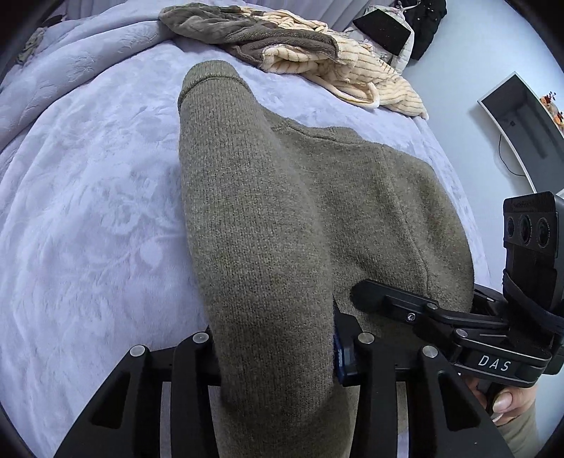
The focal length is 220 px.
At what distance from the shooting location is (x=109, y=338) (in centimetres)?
12.2

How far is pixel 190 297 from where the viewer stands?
0.553 ft

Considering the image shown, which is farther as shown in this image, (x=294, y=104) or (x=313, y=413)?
(x=294, y=104)

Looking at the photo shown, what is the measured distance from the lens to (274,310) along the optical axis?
0.071m

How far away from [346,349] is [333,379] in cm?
1.4

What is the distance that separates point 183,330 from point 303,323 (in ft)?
0.430

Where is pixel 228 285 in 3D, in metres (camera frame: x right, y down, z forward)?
(-0.019, 0.016, 0.073)

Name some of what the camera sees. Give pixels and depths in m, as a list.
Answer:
- olive sweater (282, 229): 0.081 m

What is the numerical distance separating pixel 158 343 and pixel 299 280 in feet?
0.474

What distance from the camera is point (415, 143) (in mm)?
480

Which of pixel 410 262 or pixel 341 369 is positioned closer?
pixel 341 369

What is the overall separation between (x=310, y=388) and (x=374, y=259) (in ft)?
0.378

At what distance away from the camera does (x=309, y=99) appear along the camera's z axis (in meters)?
0.323

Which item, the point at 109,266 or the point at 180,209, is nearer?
the point at 109,266

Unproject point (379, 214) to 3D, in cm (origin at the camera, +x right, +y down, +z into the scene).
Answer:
(8.0, -2.2, 16.9)

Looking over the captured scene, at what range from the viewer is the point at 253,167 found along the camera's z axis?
8.8 cm

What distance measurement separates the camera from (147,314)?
0.147 meters

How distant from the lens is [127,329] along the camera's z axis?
133 mm
